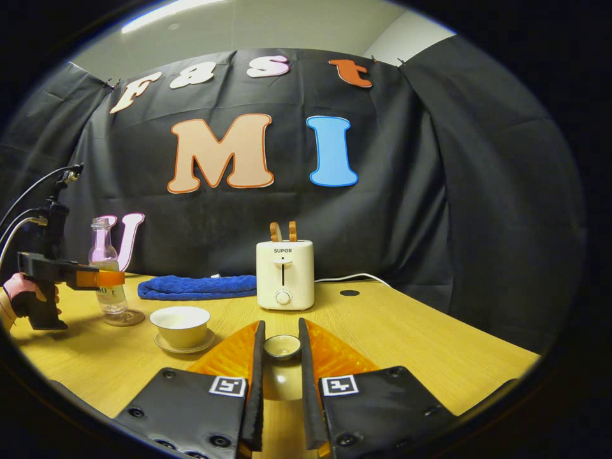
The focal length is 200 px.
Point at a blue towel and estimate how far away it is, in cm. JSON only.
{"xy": [166, 287], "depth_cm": 47.3}
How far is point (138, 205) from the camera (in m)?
0.681
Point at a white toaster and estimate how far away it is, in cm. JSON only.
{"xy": [285, 259], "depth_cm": 42.1}
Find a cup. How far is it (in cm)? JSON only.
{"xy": [180, 320], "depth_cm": 24.8}
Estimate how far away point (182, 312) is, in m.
0.267
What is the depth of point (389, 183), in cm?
61.3
